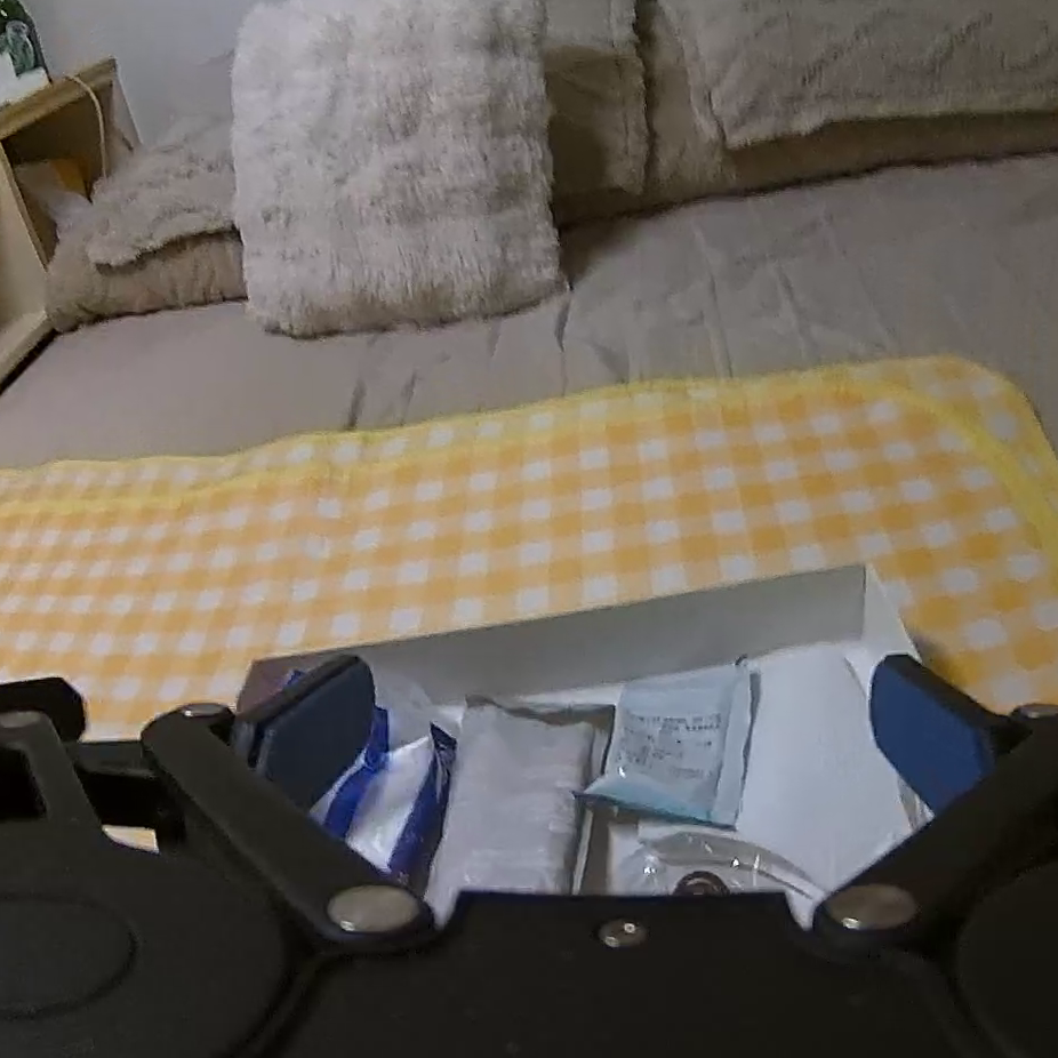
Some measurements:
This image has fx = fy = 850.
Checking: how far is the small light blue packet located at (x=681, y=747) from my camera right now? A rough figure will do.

approx. 15 inches

